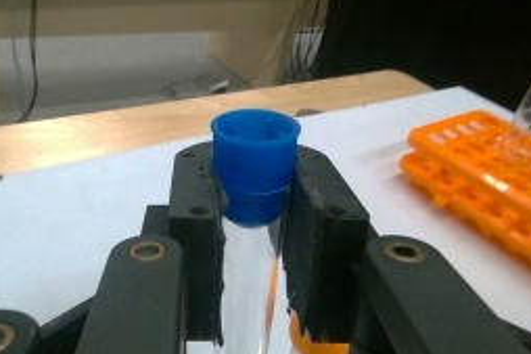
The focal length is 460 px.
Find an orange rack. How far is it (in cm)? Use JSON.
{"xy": [519, 187], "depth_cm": 34.1}
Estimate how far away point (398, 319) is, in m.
0.06
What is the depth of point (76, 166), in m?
0.36
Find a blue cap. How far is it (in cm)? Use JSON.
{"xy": [264, 185], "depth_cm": 9.5}
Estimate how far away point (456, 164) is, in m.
0.36
